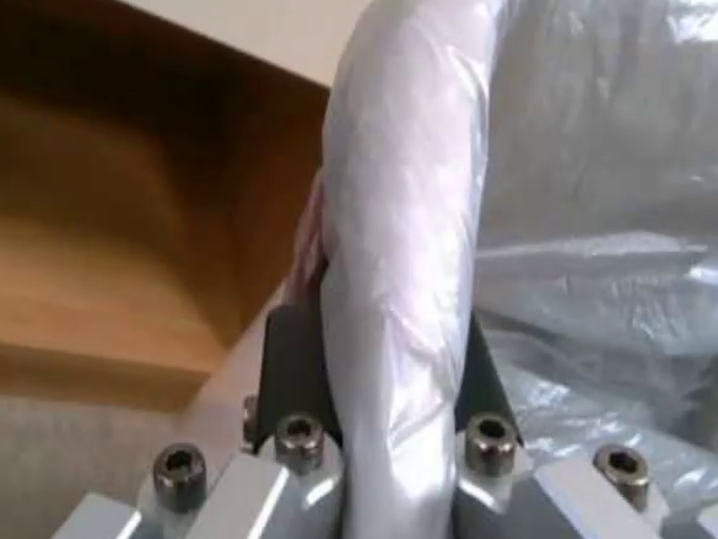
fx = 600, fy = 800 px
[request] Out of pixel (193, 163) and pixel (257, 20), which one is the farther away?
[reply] Pixel (193, 163)
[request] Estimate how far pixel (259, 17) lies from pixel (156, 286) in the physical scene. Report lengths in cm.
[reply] 24.9 cm
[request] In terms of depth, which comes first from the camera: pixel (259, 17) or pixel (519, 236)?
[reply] Pixel (519, 236)
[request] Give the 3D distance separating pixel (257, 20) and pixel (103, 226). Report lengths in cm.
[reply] 26.1 cm
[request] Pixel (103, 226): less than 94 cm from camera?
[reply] Yes
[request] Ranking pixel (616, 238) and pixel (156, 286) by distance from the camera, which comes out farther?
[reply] Pixel (156, 286)
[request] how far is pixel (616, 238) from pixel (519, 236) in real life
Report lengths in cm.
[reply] 3.3 cm
